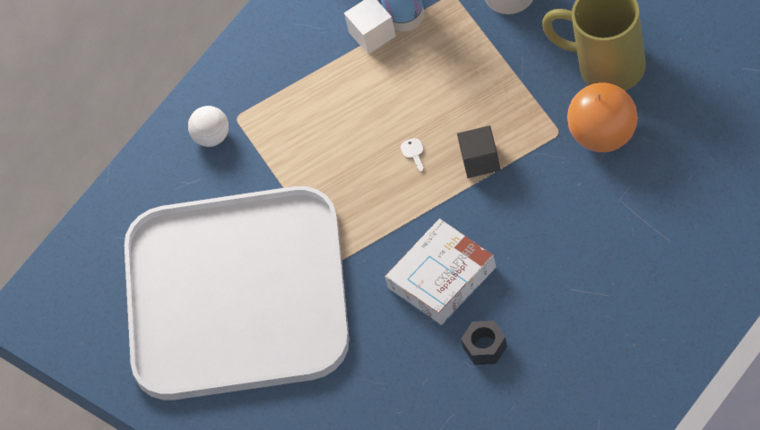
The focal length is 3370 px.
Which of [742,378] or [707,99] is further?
[707,99]

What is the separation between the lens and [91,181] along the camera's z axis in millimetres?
4133

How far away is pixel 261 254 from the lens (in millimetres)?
3474

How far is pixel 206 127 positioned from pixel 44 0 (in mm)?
413

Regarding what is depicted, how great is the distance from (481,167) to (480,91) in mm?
106

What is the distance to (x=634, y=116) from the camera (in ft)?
11.34

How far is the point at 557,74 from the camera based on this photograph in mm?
3545

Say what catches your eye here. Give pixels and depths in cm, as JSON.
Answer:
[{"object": "cube", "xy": [369, 25], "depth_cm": 356.5}, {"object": "nut", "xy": [488, 352], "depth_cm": 335.7}]

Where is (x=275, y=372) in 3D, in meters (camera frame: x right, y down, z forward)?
(-0.105, 0.159, 3.398)

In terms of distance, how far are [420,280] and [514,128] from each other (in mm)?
216

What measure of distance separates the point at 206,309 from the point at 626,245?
43.4 cm

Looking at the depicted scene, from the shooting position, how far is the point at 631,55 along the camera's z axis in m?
3.48

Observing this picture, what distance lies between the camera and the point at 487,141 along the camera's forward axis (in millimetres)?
3470

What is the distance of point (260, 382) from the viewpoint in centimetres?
338.5

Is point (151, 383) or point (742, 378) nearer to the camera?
point (742, 378)

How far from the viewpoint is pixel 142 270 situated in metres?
3.48

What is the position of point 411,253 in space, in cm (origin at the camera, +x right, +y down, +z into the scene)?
(3.2, 3.9, 342.4)
